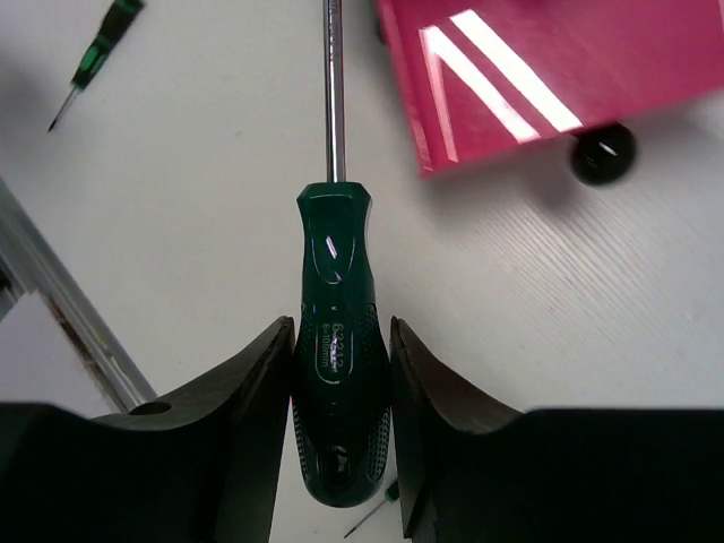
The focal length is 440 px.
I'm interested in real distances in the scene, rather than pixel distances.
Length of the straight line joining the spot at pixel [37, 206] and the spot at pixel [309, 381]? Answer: 42.0 centimeters
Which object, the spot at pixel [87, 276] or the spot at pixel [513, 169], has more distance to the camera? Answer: The spot at pixel [87, 276]
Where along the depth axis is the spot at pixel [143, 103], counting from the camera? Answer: 37.7 centimeters
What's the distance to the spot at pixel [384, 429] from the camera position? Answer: 12.8 centimeters
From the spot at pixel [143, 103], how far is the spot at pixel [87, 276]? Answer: 16.0 centimeters
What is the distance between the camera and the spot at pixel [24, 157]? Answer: 41.6 centimeters
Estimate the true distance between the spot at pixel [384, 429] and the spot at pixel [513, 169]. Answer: 22.1 centimeters
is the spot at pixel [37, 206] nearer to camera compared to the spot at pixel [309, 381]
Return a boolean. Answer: False
